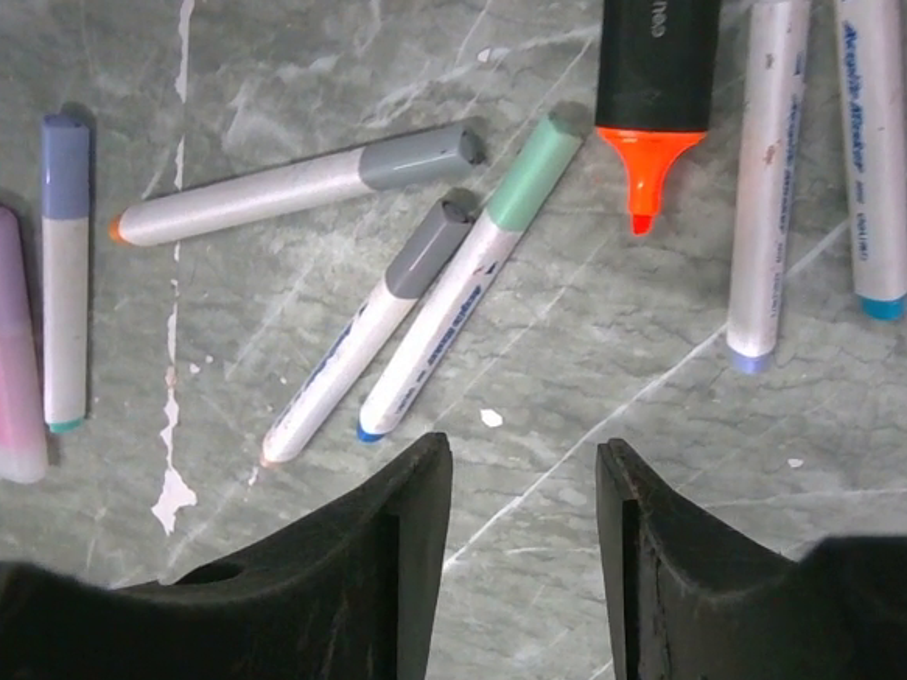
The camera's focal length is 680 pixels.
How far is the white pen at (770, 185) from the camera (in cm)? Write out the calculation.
Physical span ≈ 1.3 cm
Endpoints: (737, 183), (791, 187)
Apparent span = √((791 − 737)² + (187 − 183)²) = 54 px
Distance = focal length × physical span / apparent span = 680 × 1.3 / 54 = 16.4 cm
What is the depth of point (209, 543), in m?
0.29
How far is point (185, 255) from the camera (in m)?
0.22
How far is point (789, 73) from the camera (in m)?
0.15
